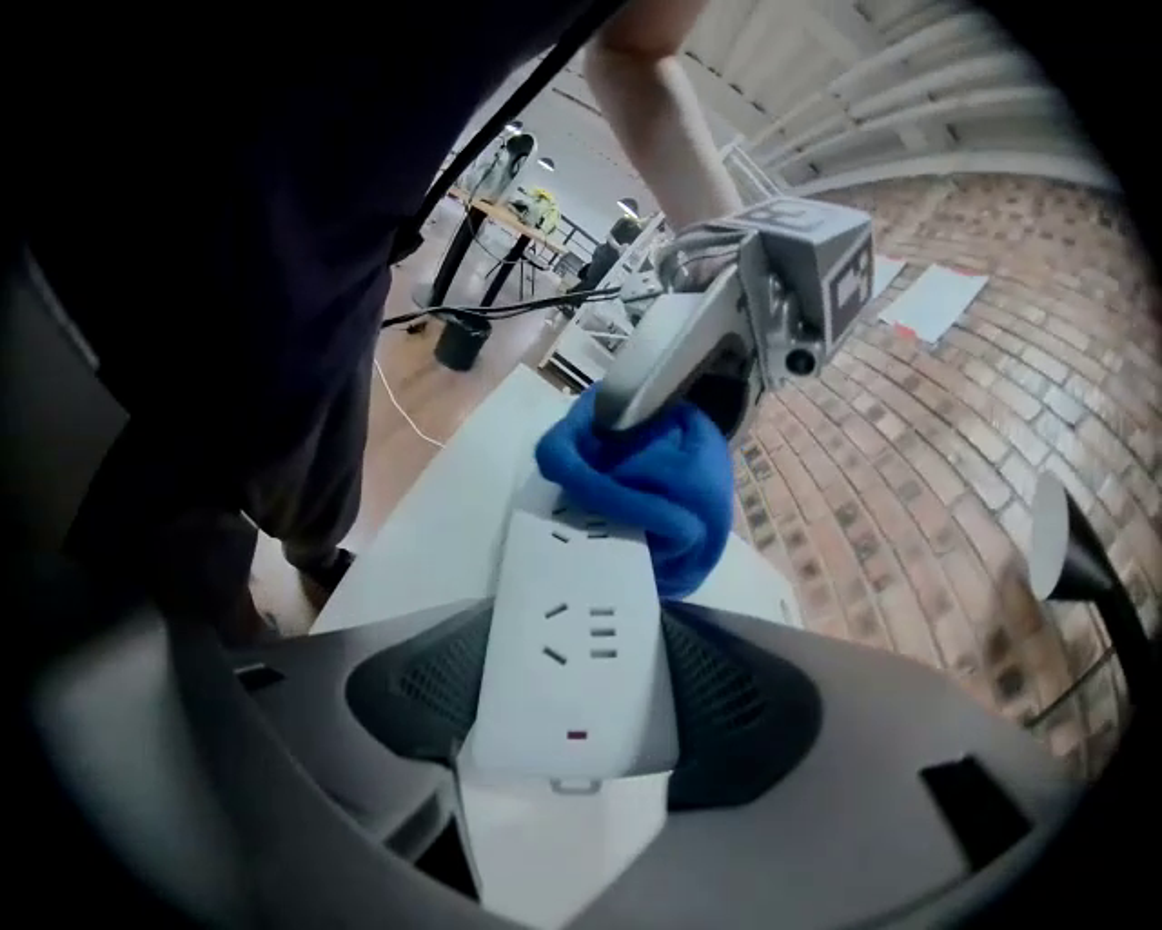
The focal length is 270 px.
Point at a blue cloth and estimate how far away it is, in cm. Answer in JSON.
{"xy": [663, 476], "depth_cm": 10.3}
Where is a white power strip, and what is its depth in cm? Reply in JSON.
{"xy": [574, 692], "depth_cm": 6.3}
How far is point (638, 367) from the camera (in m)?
0.100
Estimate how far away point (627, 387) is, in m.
0.099
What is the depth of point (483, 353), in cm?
156.7
